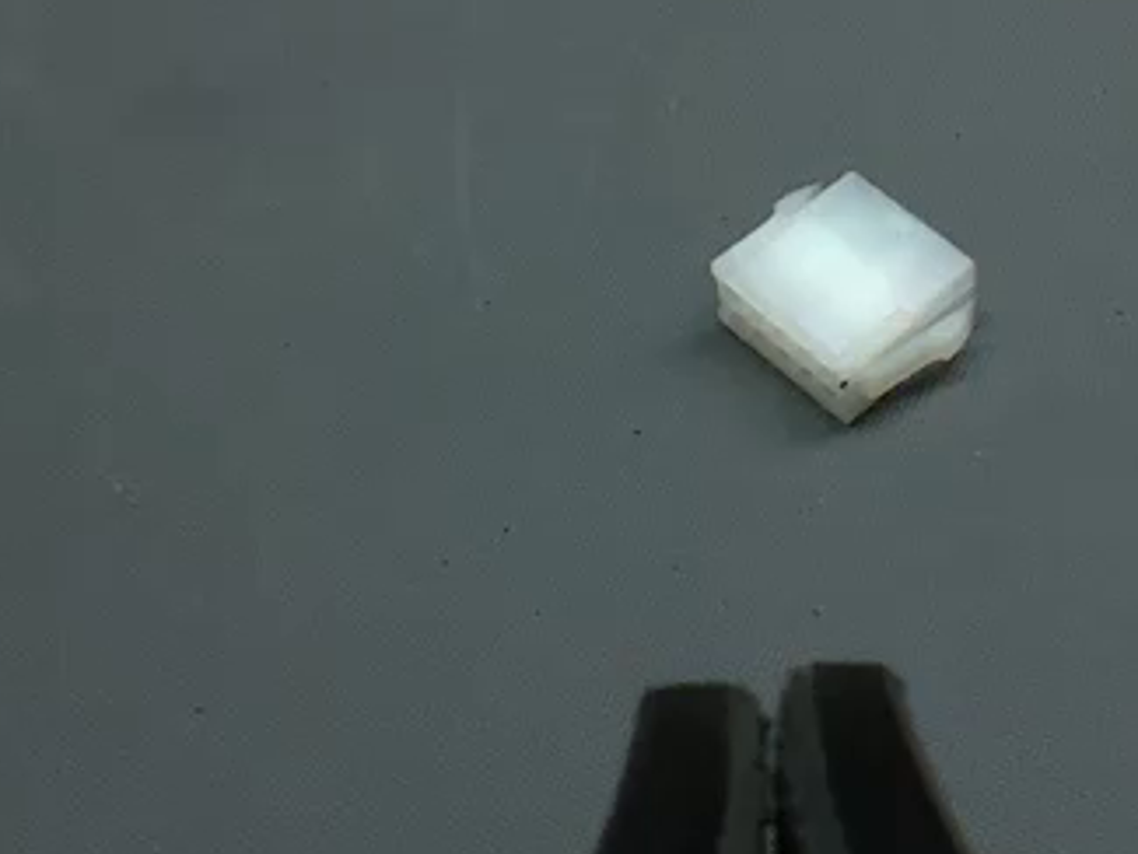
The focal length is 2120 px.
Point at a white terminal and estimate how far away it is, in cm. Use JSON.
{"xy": [849, 288], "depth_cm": 26.4}
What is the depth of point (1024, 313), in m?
0.273
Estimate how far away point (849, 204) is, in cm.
27.2
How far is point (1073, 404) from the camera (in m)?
0.263
